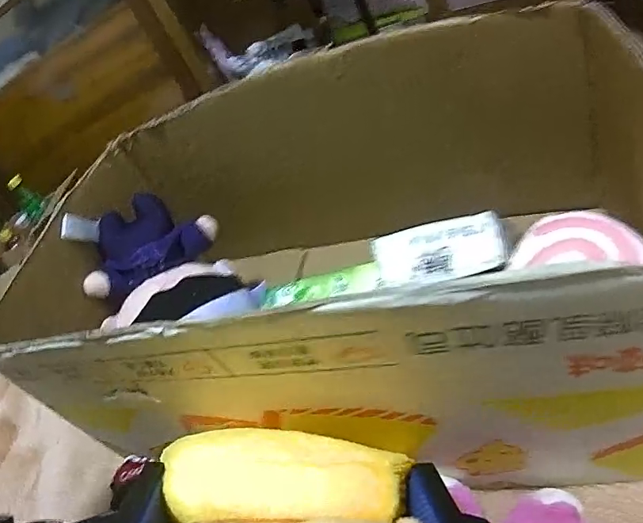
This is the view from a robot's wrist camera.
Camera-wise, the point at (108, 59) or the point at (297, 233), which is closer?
the point at (297, 233)
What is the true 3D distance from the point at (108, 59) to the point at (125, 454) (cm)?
119.2 centimeters
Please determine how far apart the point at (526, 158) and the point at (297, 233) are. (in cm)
12.9 centimeters
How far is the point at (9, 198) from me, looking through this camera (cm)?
123.7 centimeters
